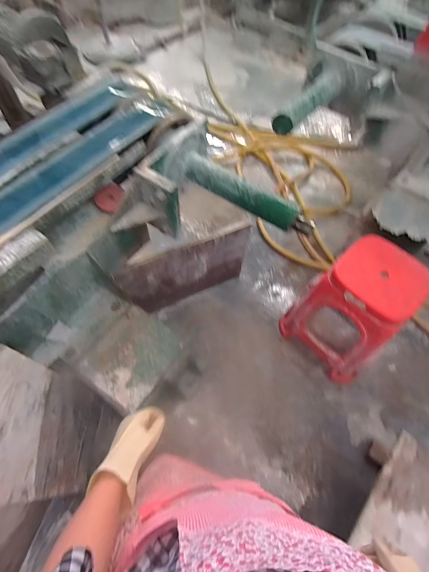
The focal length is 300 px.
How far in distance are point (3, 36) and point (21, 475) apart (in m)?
1.338

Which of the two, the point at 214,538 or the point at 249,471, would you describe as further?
the point at 249,471

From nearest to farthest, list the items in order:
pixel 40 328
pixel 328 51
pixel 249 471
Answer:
1. pixel 40 328
2. pixel 249 471
3. pixel 328 51

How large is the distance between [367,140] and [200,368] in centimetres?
122.8

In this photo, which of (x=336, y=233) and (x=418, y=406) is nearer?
(x=418, y=406)

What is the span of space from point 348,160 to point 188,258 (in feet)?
5.150

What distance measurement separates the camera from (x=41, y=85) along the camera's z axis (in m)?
1.004

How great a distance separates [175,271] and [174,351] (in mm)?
368

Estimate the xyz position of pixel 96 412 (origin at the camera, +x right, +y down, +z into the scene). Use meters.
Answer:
(-0.449, 0.483, 1.156)

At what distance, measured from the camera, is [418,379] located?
1341 millimetres

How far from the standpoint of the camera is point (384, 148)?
4.345ft

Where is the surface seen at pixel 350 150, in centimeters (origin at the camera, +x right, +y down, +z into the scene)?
(92.4, -92.4, 207.2)

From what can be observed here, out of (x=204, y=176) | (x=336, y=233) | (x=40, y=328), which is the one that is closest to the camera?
(x=40, y=328)

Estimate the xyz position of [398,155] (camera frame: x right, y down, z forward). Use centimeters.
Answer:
(78.9, -55.8, 130.0)

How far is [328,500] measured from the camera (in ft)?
3.462

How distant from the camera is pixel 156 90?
8.043 ft

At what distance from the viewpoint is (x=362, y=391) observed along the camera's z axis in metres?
1.280

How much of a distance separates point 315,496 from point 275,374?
44.2 centimetres

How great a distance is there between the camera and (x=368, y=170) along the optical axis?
1989 mm

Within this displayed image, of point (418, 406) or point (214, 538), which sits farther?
point (418, 406)

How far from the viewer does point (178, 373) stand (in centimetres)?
112.1

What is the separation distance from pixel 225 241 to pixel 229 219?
0.588m

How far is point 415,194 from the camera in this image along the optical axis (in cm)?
130.4
